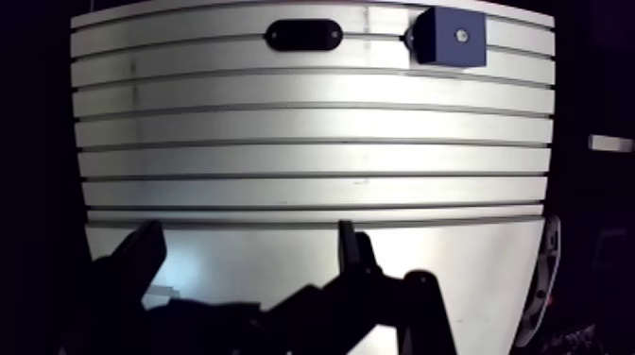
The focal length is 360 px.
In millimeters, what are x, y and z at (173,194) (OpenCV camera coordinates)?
(-214, 10, 525)

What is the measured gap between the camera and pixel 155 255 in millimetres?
156

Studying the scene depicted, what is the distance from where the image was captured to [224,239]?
1.747 ft

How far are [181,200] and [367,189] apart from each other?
0.280m

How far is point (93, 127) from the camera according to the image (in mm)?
494

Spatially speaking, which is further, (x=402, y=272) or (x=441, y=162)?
(x=402, y=272)

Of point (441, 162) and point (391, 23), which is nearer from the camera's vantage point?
point (391, 23)

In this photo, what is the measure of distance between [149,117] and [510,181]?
0.577 meters

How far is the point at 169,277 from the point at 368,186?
351mm

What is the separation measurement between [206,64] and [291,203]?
238 millimetres

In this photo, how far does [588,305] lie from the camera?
1.773 metres

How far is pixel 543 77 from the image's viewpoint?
1.601 ft

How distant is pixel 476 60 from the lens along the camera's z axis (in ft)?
1.366

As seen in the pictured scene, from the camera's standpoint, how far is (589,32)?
954 mm

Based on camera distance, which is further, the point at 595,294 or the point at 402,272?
the point at 595,294

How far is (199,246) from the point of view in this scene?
535 mm

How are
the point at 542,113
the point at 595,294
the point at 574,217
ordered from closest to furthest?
the point at 542,113
the point at 574,217
the point at 595,294

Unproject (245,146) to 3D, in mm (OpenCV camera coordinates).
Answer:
(-98, -58, 510)

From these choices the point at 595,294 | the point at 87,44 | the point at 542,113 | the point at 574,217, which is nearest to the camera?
the point at 87,44

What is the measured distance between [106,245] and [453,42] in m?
0.609

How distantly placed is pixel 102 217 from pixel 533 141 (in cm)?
73.1

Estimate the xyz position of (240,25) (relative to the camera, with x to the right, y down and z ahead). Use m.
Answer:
(-0.102, -0.226, 0.464)

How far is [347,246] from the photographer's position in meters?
0.141
